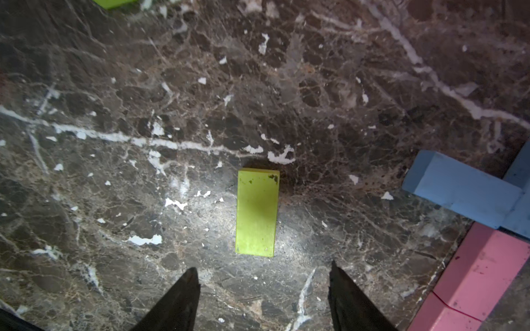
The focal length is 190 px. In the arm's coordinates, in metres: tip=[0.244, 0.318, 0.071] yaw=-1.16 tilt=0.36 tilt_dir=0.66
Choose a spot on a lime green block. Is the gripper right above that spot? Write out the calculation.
Lime green block: at (257, 211)
Spot straight below the gripper: (268, 237)
Gap right in the picture ≈ -0.009 m
Gap up in the picture ≈ 0.018 m
Picture right, in the arm's axes = (cos(yaw), sin(yaw)) = (cos(-1.16), sin(-1.16)) = (0.399, -0.917)
Picture up, in the arm's axes = (-sin(yaw), cos(yaw)) = (0.917, 0.399)
Move = gap right * picture right + gap up * picture up = -0.009 * (0.399, -0.917) + 0.018 * (0.917, 0.399) = (0.013, 0.015) m
Target = tip + move = (0.244, 0.318) + (0.013, 0.015) = (0.257, 0.333) m
Length of the move = sqrt(0.013^2 + 0.015^2) = 0.01985 m
Lined up (within 0.02 m)? 0.01985 < 0.02, so yes
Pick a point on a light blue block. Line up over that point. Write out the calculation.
Light blue block: at (459, 192)
Spot straight below the gripper: (268, 237)
Gap right in the picture ≈ 0.125 m
Gap up in the picture ≈ 0.035 m
Picture right, in the arm's axes = (cos(yaw), sin(yaw)) = (cos(-1.16), sin(-1.16)) = (0.399, -0.917)
Picture up, in the arm's axes = (-sin(yaw), cos(yaw)) = (0.917, 0.399)
Move = gap right * picture right + gap up * picture up = 0.125 * (0.399, -0.917) + 0.035 * (0.917, 0.399) = (0.082, -0.101) m
Target = tip + move = (0.244, 0.318) + (0.082, -0.101) = (0.326, 0.217) m
Length of the move = sqrt(0.082^2 + (-0.101)^2) = 0.130 m
Lined up to begin with (within 0.02 m)? 0.130 >= 0.02, so no
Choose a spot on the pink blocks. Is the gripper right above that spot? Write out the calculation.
Pink blocks: at (482, 266)
Spot straight below the gripper: (268, 237)
Gap right in the picture ≈ 0.149 m
Gap up in the picture ≈ -0.014 m
Picture right, in the arm's axes = (cos(yaw), sin(yaw)) = (cos(-1.16), sin(-1.16)) = (0.399, -0.917)
Picture up, in the arm's axes = (-sin(yaw), cos(yaw)) = (0.917, 0.399)
Move = gap right * picture right + gap up * picture up = 0.149 * (0.399, -0.917) + (-0.014) * (0.917, 0.399) = (0.047, -0.142) m
Target = tip + move = (0.244, 0.318) + (0.047, -0.142) = (0.291, 0.176) m
Length of the move = sqrt(0.047^2 + (-0.142)^2) = 0.150 m
Lined up (within 0.02 m)? 0.150 >= 0.02, so no
